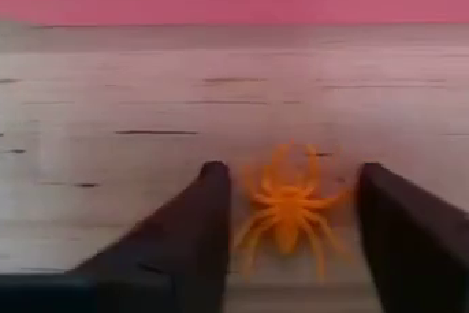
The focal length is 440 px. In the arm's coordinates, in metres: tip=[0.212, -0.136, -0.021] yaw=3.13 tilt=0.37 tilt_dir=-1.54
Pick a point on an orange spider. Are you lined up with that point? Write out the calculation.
Orange spider: at (287, 216)
Where the gripper would land: (301, 180)
Error right in the image ≈ -0.003 m
Error up in the image ≈ -0.007 m
Image right, in the arm's axes = (cos(yaw), sin(yaw)) = (cos(3.13), sin(3.13)) = (-1.000, 0.012)
Image up, in the arm's axes = (-sin(yaw), cos(yaw)) = (-0.012, -1.000)
Move = error right × image right + error up × image up = -0.003 × (-1.000, 0.012) + (-0.007) × (-0.012, -1.000) = (0.003, 0.007) m
New position = tip + move = (0.212, -0.136) + (0.003, 0.007) = (0.215, -0.129) m
Distance to move = √(0.003² + 0.007²) = 0.008 m
Lined up (within 0.02 m)? 0.008 < 0.02, so yes
